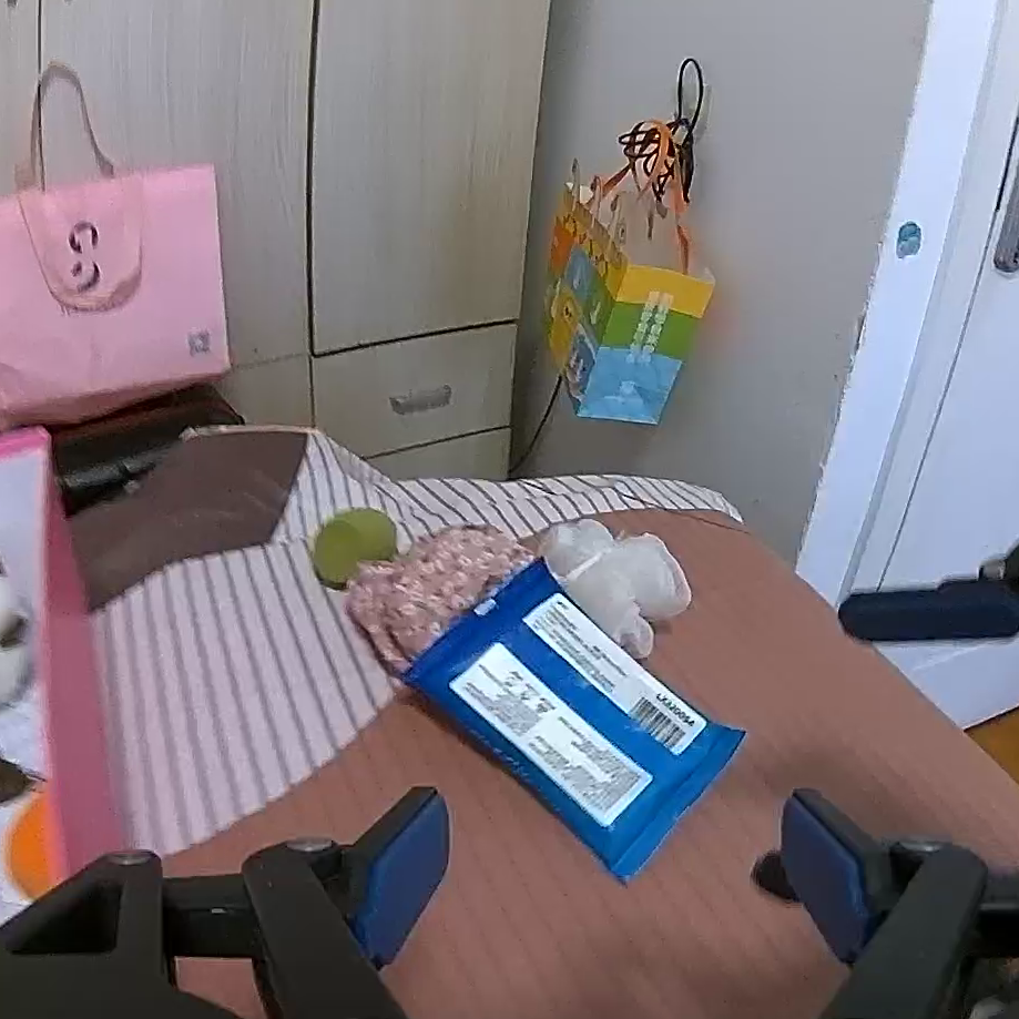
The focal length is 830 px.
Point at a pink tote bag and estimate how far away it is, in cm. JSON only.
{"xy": [95, 309], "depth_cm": 72.1}
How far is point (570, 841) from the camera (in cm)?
32.6
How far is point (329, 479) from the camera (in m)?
0.57
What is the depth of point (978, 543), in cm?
99.3
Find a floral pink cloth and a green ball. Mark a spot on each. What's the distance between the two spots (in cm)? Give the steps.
Floral pink cloth: at (404, 600), depth ≈ 35.9 cm
Green ball: at (360, 535), depth ≈ 41.7 cm
Difference across the image ≈ 5.2 cm
Depth difference = 41.7 - 35.9 = 5.8 cm
Straight-line distance = √(difference across the image² + depth difference²) = √(5.2² + 5.8²) = 7.8 cm
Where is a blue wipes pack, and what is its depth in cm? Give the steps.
Position in the image: (532, 680)
Edge pixels: (469, 610), (686, 810)
Size in the image = √((686 - 469)² + (810 - 610)²) = 295 px
Actual size ≈ 12.6 cm
Distance = focal length · actual size / size in the image = 830 · 12.6 / 295 = 35.5 cm
